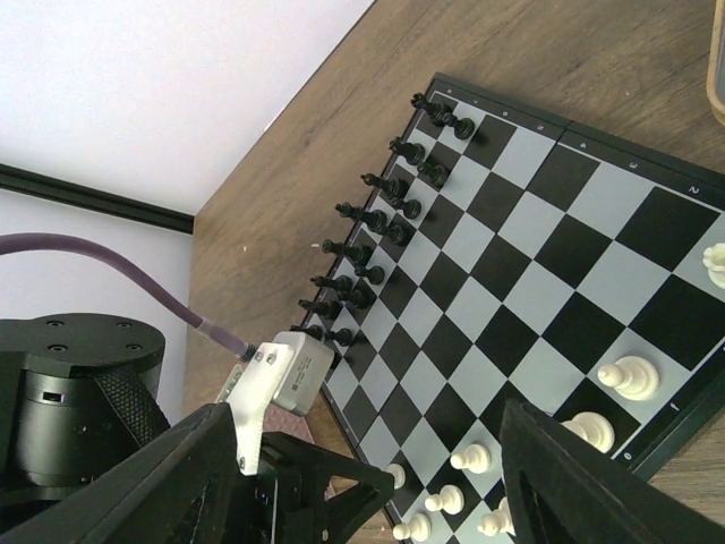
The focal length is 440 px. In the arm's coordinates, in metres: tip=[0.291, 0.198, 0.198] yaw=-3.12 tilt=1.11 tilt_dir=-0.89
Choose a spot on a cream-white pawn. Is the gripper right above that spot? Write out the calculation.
Cream-white pawn: at (590, 425)
Spot straight below the gripper: (660, 432)
Error right in the image ≈ -0.025 m
Error up in the image ≈ 0.003 m
Image right, in the arm's axes = (cos(yaw), sin(yaw)) = (cos(-3.12), sin(-3.12)) = (-1.000, -0.022)
Image up, in the arm's axes = (-sin(yaw), cos(yaw)) = (0.022, -1.000)
Move = error right × image right + error up × image up = -0.025 × (-1.000, -0.022) + 0.003 × (0.022, -1.000) = (0.025, -0.002) m
Target = tip + move = (0.291, 0.198) + (0.025, -0.002) = (0.316, 0.196) m
Length of the move = √(0.025² + (-0.002)²) = 0.025 m
Lined up (within 0.02 m)? 0.025 ≥ 0.02, so no
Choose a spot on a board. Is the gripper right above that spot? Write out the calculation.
Board: at (549, 265)
Spot straight below the gripper: (660, 432)
Error right in the image ≈ -0.038 m
Error up in the image ≈ 0.089 m
Image right, in the arm's axes = (cos(yaw), sin(yaw)) = (cos(-3.12), sin(-3.12)) = (-1.000, -0.022)
Image up, in the arm's axes = (-sin(yaw), cos(yaw)) = (0.022, -1.000)
Move = error right × image right + error up × image up = -0.038 × (-1.000, -0.022) + 0.089 × (0.022, -1.000) = (0.040, -0.088) m
Target = tip + move = (0.291, 0.198) + (0.040, -0.088) = (0.331, 0.110) m
Length of the move = √(0.040² + (-0.088)²) = 0.097 m
Lined up (within 0.02 m)? 0.097 ≥ 0.02, so no
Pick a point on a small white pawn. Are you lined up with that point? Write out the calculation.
Small white pawn: at (449, 501)
Spot straight below the gripper: (660, 432)
Error right in the image ≈ -0.117 m
Error up in the image ≈ -0.038 m
Image right, in the arm's axes = (cos(yaw), sin(yaw)) = (cos(-3.12), sin(-3.12)) = (-1.000, -0.022)
Image up, in the arm's axes = (-sin(yaw), cos(yaw)) = (0.022, -1.000)
Move = error right × image right + error up × image up = -0.117 × (-1.000, -0.022) + (-0.038) × (0.022, -1.000) = (0.116, 0.041) m
Target = tip + move = (0.291, 0.198) + (0.116, 0.041) = (0.407, 0.239) m
Length of the move = √(0.116² + 0.041²) = 0.123 m
Lined up (within 0.02 m)? 0.123 ≥ 0.02, so no
